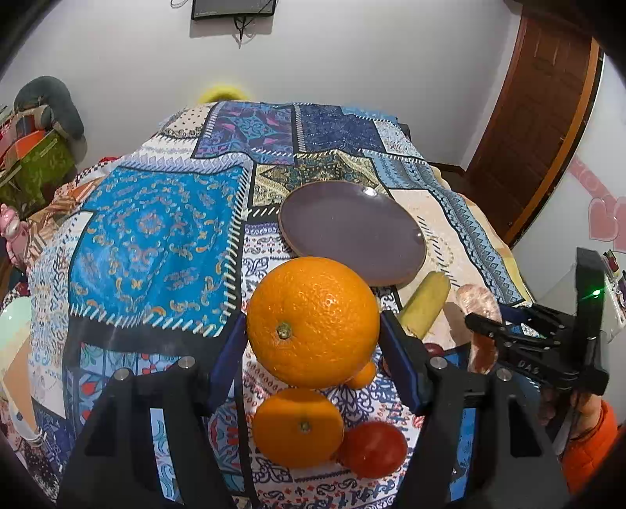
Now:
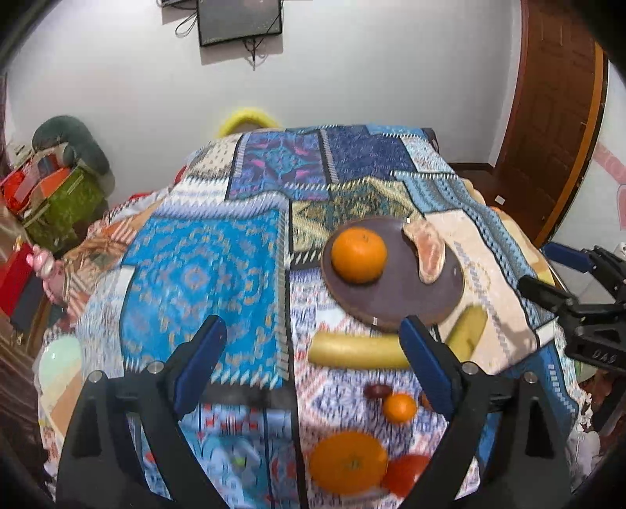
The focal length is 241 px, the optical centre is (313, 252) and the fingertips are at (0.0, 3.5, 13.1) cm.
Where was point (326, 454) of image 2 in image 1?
[273, 420]
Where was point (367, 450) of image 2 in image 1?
[320, 418]
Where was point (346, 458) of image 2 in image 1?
[295, 426]
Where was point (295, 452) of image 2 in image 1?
[238, 413]
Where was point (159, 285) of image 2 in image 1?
[114, 228]
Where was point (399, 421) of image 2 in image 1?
[356, 386]
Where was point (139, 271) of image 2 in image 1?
[97, 215]
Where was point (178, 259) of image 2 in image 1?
[136, 205]
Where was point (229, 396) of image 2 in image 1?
[169, 344]
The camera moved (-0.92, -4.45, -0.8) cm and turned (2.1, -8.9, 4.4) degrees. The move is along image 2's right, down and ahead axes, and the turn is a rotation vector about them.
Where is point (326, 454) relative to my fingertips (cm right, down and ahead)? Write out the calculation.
Match in image 1: (273, 420)
Lens distortion: too large to triangulate
Depth ≈ 13.6 cm
Right of the camera ≈ 1.0 cm
Down from the camera ≈ 15.5 cm
Offset = (right, down, depth) - fingertips = (1.0, 15.5, 13.6) - (0.0, 3.5, 13.1) = (1.0, 12.0, 0.5) cm
Is that point where the fingertips would close? no
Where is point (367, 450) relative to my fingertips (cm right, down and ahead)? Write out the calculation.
Match in image 1: (320, 418)
Lens distortion: too large to triangulate
Depth ≈ 13.5 cm
Right of the camera ≈ 4.2 cm
Down from the camera ≈ 15.2 cm
Offset = (right, down, depth) - fingertips = (4.2, 15.2, 13.5) - (0.0, 3.5, 13.1) = (4.2, 11.7, 0.4) cm
Is that point where the fingertips would close? no
